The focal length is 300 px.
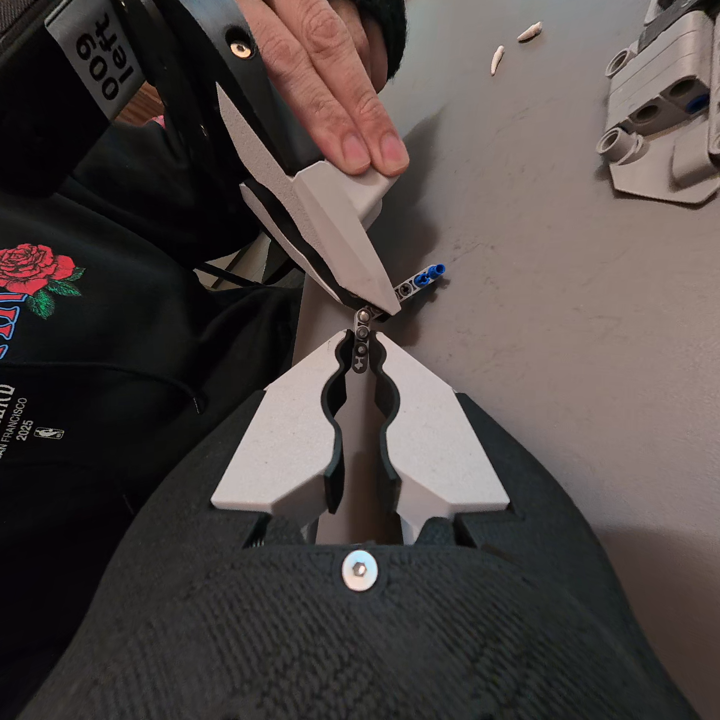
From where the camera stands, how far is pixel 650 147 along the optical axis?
0.318ft

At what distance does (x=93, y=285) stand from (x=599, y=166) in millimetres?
348

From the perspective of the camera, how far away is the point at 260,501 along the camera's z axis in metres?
0.064

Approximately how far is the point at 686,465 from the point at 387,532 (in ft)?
0.337

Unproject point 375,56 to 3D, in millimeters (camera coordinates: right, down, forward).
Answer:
(7, -139, 139)

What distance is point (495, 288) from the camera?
5.00 inches

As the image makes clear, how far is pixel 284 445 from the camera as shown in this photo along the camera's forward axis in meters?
0.076

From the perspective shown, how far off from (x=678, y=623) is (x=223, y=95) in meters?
0.197

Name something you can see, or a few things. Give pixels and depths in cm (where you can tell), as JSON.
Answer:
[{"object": "blue pin", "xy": [424, 278], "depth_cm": 14.4}, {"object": "beam", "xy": [404, 290]}, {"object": "grey Technic assembly", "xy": [662, 116], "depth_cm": 9.2}]

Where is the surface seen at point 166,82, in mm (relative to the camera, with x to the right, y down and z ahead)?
(-82, -118, 128)

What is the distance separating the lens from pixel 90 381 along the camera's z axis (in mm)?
234

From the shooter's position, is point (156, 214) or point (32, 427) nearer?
point (32, 427)

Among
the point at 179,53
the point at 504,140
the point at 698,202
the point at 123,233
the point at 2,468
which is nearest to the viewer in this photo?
the point at 698,202

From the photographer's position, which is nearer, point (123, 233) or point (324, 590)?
point (324, 590)

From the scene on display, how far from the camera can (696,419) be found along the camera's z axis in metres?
0.074

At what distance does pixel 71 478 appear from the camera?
213 millimetres

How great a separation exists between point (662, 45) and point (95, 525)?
0.375 m

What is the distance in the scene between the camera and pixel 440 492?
0.066m
